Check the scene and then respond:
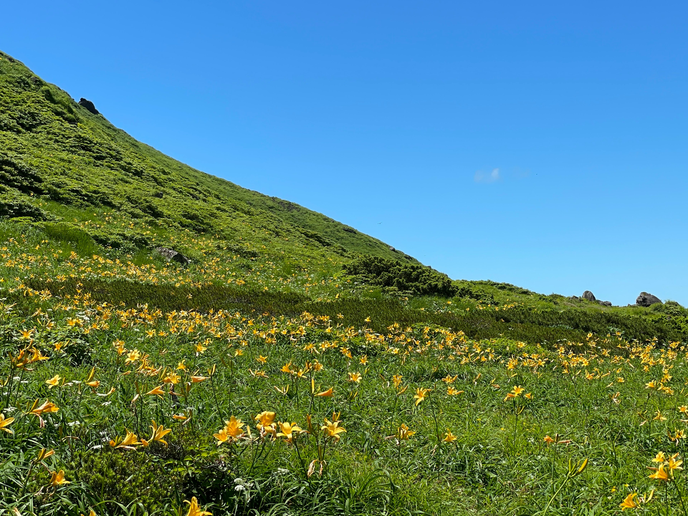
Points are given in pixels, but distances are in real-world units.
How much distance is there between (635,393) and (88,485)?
295 inches

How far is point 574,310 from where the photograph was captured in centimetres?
2047

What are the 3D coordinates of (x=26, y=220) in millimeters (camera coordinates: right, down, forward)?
(-14384, -1687, 18766)

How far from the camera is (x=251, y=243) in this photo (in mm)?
30656

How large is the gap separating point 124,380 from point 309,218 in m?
62.5

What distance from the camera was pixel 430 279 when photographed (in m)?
19.6

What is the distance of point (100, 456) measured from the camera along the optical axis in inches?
109

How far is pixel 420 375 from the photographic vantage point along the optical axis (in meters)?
7.07

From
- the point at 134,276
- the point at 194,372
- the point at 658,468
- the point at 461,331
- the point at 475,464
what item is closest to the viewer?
the point at 658,468

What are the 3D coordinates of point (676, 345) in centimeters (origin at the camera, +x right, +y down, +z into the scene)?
(940, 247, 1168)

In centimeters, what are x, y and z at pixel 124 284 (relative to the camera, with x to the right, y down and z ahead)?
(-719, 87, 1352)

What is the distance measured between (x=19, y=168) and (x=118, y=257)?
38.8ft

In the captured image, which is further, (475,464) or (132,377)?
(132,377)

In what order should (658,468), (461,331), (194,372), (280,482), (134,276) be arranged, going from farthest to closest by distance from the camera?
(134,276)
(461,331)
(194,372)
(280,482)
(658,468)

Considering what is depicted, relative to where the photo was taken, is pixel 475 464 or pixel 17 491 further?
pixel 475 464

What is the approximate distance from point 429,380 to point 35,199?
79.1 ft

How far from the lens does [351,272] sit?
869 inches

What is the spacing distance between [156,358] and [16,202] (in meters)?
19.3

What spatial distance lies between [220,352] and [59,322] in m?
3.01

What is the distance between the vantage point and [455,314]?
15.9 m

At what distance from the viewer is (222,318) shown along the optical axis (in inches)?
364

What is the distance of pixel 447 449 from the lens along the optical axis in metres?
4.15
